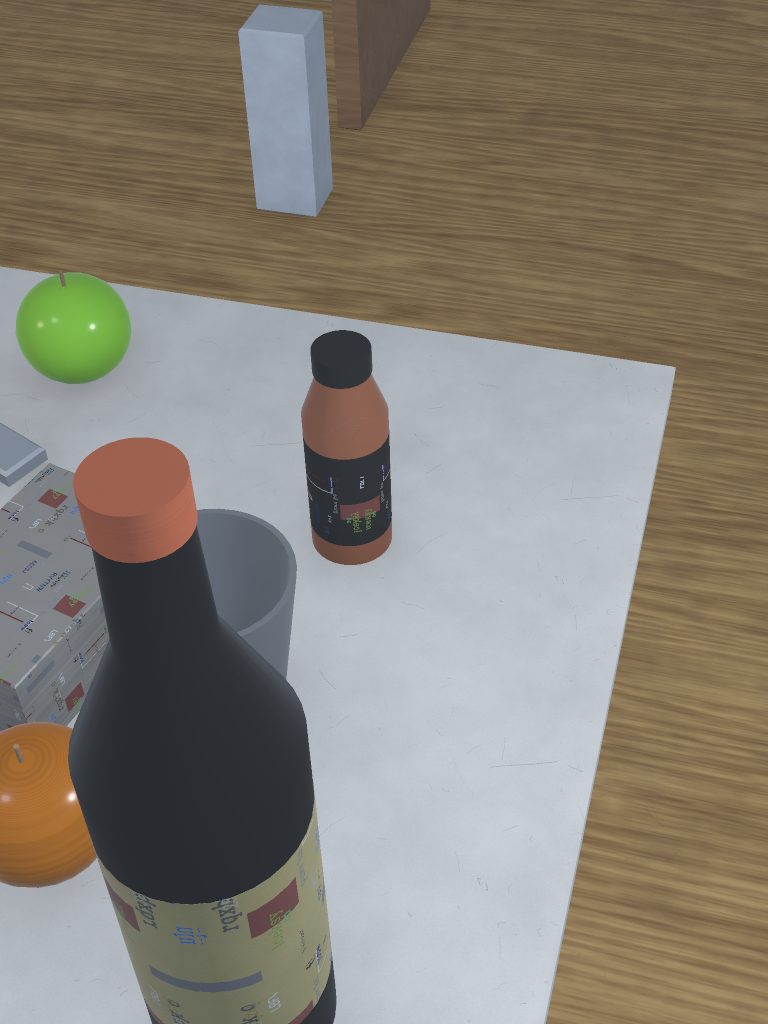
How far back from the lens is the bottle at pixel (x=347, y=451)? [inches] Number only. 26.7
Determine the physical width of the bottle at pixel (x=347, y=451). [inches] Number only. 1.7
